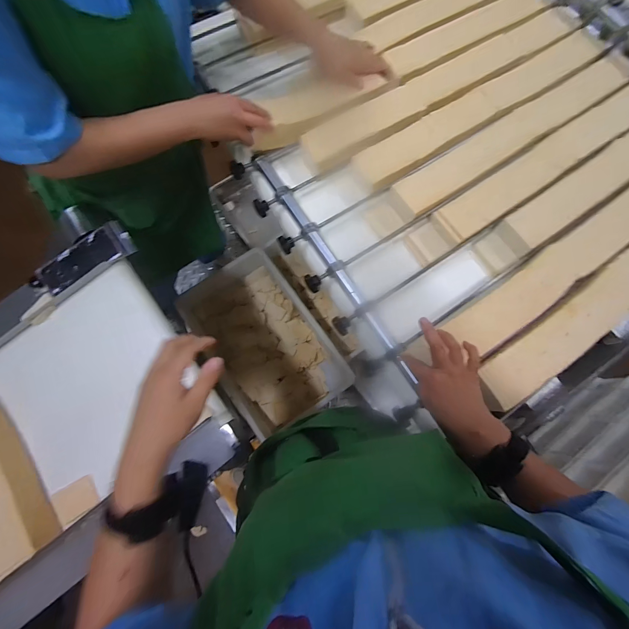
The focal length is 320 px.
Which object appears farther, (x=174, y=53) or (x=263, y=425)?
(x=263, y=425)

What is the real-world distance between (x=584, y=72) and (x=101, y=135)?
1.030m

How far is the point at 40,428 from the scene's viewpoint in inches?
24.02

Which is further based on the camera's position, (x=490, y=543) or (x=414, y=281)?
(x=414, y=281)

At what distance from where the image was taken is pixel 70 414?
64.8cm

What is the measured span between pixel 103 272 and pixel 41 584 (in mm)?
606

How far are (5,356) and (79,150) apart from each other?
43.8 centimetres

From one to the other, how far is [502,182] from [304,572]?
720 mm

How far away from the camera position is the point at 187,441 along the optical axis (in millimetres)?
532

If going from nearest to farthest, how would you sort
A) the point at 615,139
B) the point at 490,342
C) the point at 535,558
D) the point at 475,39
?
1. the point at 535,558
2. the point at 490,342
3. the point at 615,139
4. the point at 475,39

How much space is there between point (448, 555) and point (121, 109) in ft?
2.283

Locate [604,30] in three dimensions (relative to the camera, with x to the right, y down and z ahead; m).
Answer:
(0.659, -0.647, 0.727)

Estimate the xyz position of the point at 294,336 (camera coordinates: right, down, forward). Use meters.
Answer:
(-0.082, 0.090, 1.288)

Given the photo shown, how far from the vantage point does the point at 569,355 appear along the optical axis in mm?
532

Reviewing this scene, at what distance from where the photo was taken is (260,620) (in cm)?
21.3

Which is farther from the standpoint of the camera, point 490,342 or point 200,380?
point 490,342

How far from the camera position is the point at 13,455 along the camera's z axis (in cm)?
56.7

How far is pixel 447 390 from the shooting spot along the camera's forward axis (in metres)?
0.451

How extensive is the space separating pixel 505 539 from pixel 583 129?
2.741 ft

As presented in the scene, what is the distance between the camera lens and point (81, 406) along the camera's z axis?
66.6 cm

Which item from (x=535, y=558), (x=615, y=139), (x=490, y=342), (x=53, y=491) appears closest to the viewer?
(x=535, y=558)

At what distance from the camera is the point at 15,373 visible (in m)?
0.624

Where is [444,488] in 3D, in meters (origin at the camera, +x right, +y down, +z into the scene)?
(0.107, 0.143, 0.264)
